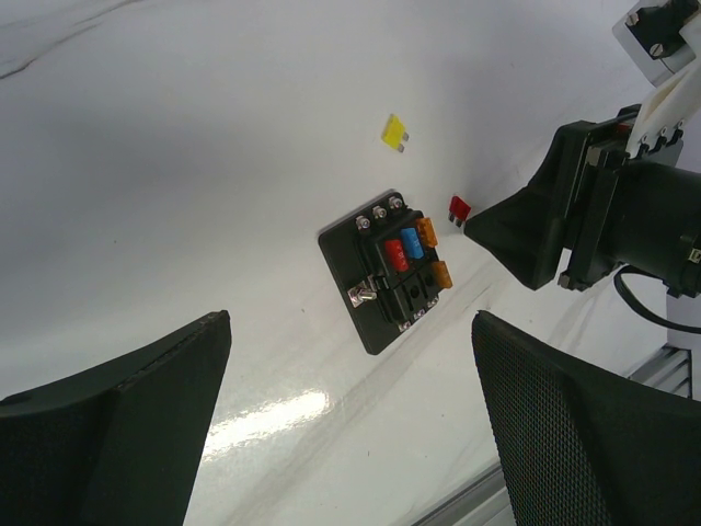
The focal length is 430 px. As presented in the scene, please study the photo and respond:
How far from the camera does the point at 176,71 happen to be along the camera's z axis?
20.2 centimetres

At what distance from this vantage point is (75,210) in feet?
0.589

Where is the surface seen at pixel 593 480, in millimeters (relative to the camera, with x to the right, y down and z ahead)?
(43, 38, 75)

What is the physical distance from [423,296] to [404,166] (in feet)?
0.292

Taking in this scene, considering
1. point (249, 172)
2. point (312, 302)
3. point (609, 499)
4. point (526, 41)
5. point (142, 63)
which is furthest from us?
point (526, 41)

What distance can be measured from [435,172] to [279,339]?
16.4 centimetres

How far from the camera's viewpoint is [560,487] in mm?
85

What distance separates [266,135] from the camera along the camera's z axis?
23.0 cm

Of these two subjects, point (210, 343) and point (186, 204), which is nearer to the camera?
point (210, 343)

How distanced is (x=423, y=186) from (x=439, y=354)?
4.82 inches

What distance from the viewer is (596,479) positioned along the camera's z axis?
7.4cm

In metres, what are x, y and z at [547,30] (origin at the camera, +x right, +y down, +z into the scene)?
(0.184, -0.220, 0.398)

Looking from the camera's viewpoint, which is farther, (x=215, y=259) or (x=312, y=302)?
(x=312, y=302)

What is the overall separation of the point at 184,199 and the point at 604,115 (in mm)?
468

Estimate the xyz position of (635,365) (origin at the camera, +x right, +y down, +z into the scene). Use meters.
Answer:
(0.360, 0.127, 0.536)

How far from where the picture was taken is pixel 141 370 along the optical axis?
0.296 ft

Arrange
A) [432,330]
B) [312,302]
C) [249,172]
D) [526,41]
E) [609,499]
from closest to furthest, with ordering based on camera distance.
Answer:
1. [609,499]
2. [249,172]
3. [312,302]
4. [432,330]
5. [526,41]

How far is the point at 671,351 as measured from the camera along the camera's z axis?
61.6cm

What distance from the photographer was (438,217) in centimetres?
31.3

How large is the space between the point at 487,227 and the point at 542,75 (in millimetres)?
195

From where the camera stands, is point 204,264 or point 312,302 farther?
point 312,302

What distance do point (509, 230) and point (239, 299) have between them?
18.1cm

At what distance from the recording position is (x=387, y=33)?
0.280 m
